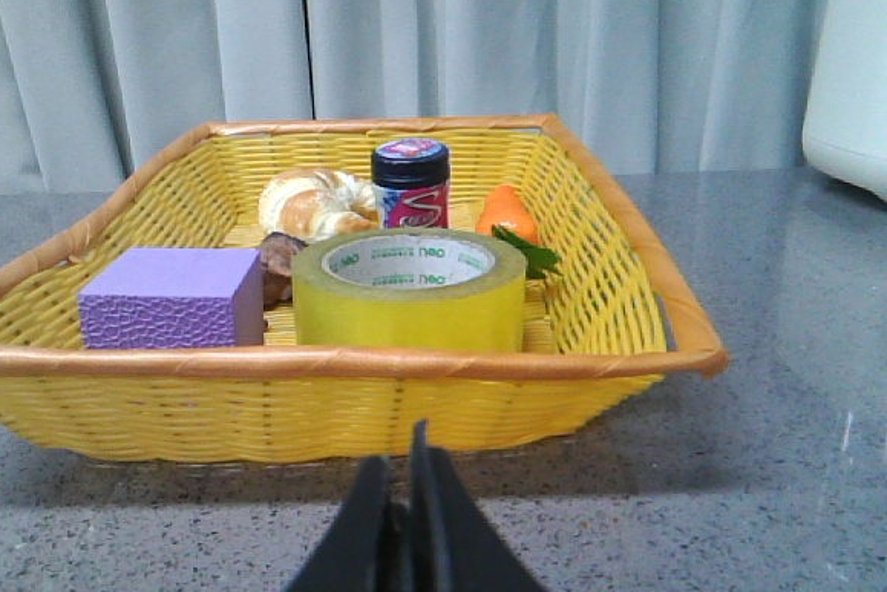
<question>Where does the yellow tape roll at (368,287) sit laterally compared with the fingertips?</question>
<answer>left: 15 millimeters</answer>
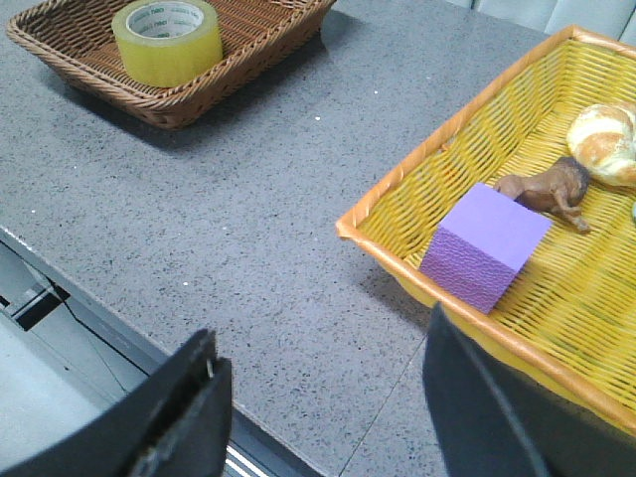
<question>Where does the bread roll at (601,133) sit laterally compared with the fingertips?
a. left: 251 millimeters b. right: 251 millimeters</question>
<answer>b</answer>
